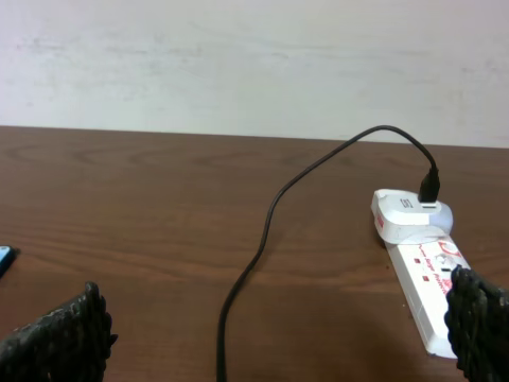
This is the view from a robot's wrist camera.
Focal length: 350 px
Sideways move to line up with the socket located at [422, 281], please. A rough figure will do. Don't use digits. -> right: five inches
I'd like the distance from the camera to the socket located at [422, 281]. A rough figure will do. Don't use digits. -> eleven inches
